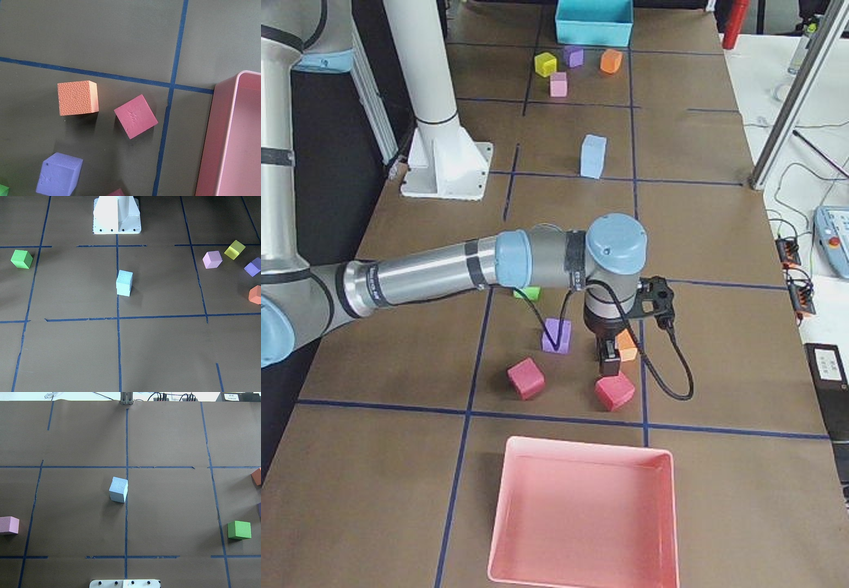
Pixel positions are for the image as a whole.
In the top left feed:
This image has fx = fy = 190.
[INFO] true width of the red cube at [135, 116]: 59 mm
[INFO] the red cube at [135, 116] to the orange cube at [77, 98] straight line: 109 mm
